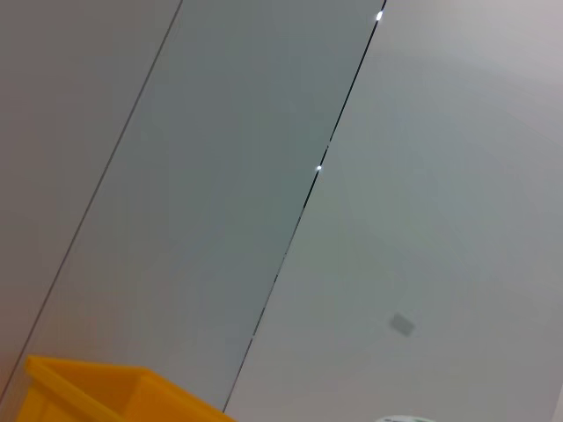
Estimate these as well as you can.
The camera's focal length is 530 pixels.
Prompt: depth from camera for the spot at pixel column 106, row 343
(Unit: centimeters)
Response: about 52.4 centimeters

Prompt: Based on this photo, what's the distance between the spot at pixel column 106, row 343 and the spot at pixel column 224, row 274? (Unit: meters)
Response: about 0.190 meters

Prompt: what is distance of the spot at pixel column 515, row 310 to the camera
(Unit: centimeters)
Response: about 69.7 centimeters

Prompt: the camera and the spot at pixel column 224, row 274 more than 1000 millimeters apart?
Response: no

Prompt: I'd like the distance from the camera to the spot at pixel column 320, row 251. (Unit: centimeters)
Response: about 80.2 centimeters

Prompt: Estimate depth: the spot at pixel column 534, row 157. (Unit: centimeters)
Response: about 73.8 centimeters

